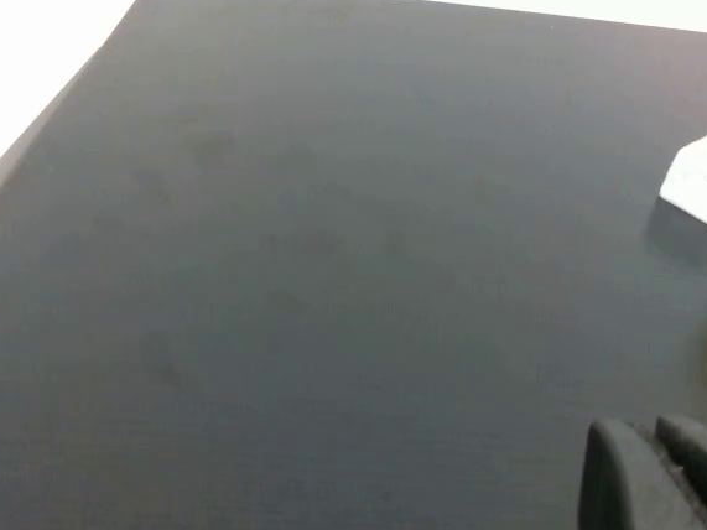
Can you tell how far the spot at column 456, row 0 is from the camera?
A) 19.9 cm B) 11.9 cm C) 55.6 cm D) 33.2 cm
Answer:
C
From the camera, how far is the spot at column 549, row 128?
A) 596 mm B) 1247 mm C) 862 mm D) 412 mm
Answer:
D
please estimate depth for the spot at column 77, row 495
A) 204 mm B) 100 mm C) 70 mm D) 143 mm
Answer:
A
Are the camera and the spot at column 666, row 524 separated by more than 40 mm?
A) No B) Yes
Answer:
B
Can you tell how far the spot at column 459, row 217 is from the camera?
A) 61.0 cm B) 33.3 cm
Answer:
B
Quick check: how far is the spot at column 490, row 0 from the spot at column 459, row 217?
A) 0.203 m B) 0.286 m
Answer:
B
